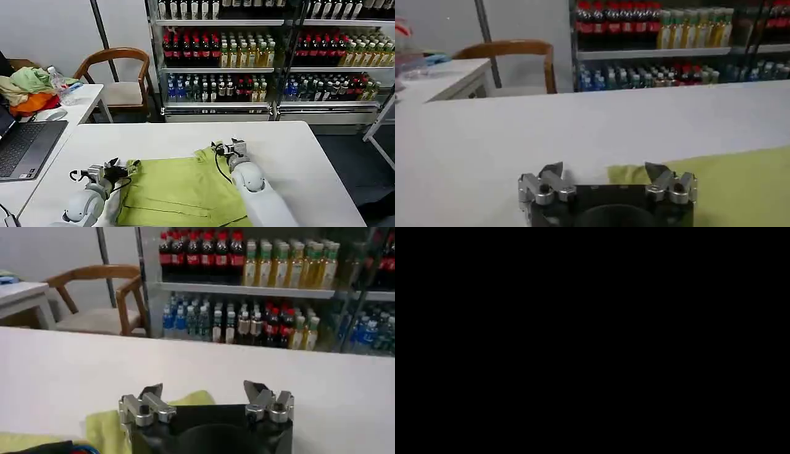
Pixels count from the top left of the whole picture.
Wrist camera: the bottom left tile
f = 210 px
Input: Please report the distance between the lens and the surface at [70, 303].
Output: 134.0 cm
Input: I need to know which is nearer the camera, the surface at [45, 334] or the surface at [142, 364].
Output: The surface at [142, 364]
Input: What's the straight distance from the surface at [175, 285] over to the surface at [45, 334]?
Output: 72.7 cm
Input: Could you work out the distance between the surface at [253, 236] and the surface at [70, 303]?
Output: 124.2 cm
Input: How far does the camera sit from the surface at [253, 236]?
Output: 121.4 cm
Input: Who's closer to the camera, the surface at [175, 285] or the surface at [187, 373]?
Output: The surface at [187, 373]
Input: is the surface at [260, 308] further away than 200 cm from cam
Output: No
